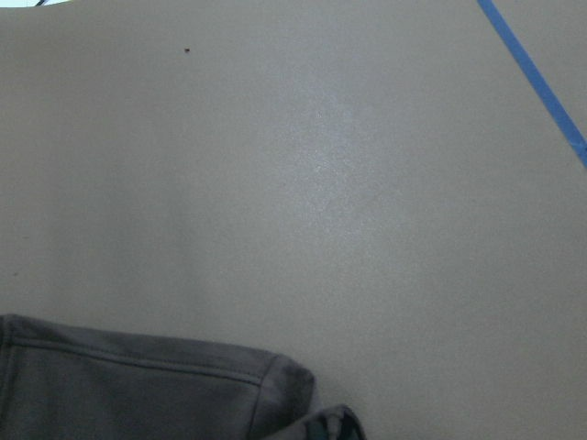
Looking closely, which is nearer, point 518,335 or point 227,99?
point 518,335

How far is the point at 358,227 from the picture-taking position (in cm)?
23.3

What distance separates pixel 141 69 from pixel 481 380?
277 mm

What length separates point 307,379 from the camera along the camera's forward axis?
19.9 centimetres

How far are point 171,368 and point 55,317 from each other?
0.068 metres

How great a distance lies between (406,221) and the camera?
234mm

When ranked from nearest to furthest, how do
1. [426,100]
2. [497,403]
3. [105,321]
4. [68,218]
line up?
[497,403] < [105,321] < [68,218] < [426,100]

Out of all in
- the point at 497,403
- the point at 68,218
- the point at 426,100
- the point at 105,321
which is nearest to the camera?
the point at 497,403

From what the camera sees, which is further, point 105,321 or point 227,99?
point 227,99

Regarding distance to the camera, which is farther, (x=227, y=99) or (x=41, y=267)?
(x=227, y=99)

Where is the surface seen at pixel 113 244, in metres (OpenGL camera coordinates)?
(-0.100, -0.014, -0.233)

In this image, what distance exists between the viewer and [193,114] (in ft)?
0.889

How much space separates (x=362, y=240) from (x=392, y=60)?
134 mm

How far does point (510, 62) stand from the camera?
28.2 centimetres

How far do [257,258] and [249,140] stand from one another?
3.06 inches

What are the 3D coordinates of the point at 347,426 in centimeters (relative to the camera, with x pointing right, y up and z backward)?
(2.2, -8.9, -18.1)

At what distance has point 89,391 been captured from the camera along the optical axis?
20.0 centimetres

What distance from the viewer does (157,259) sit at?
22.8 cm

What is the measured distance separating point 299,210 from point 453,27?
0.180m

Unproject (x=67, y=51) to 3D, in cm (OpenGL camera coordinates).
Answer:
(-16.0, 11.8, -29.8)

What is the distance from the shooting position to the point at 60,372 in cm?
20.4

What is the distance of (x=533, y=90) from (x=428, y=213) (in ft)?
0.385

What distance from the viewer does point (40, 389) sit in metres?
0.201
